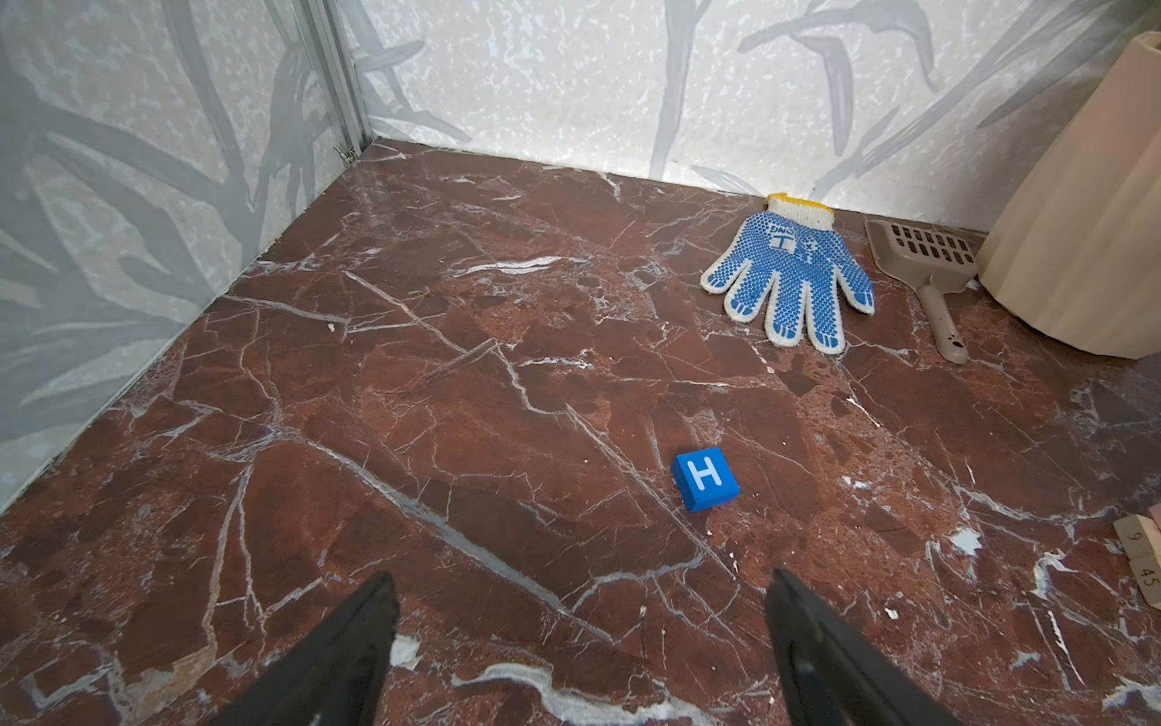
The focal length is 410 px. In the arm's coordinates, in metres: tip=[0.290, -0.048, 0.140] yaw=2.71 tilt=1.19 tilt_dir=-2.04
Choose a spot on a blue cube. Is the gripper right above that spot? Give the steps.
Blue cube: pixel (703, 475)
Spot straight below the gripper: (550, 673)
Offset right in the image: about 0.088 m
Offset up in the image: about 0.090 m
Image right, in the arm's axes = (cos(yaw), sin(yaw)) = (cos(2.71), sin(2.71)) = (-0.908, 0.418)
Image up, in the arm's axes = (-sin(yaw), cos(yaw)) = (-0.418, -0.908)
Move = offset right * image right + offset up * image up = 0.088 * (-0.908, 0.418) + 0.090 * (-0.418, -0.908) = (-0.118, -0.045) m
Goal = tip + move = (0.290, -0.048) + (-0.118, -0.045) = (0.172, -0.093) m
Length of the move = sqrt((-0.118)^2 + (-0.045)^2) = 0.126 m
Lined up (within 0.02 m)? 0.126 >= 0.02, so no
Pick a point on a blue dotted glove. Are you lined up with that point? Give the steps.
Blue dotted glove: pixel (783, 255)
Spot straight below the gripper: (550, 673)
Offset right in the image: about 0.221 m
Offset up in the image: about 0.316 m
Image right, in the arm's axes = (cos(yaw), sin(yaw)) = (cos(2.71), sin(2.71)) = (-0.908, 0.418)
Image up, in the arm's axes = (-sin(yaw), cos(yaw)) = (-0.418, -0.908)
Move = offset right * image right + offset up * image up = 0.221 * (-0.908, 0.418) + 0.316 * (-0.418, -0.908) = (-0.333, -0.195) m
Goal = tip + move = (0.290, -0.048) + (-0.333, -0.195) = (-0.043, -0.243) m
Length of the move = sqrt((-0.333)^2 + (-0.195)^2) = 0.386 m
Lined up (within 0.02 m)? 0.386 >= 0.02, so no
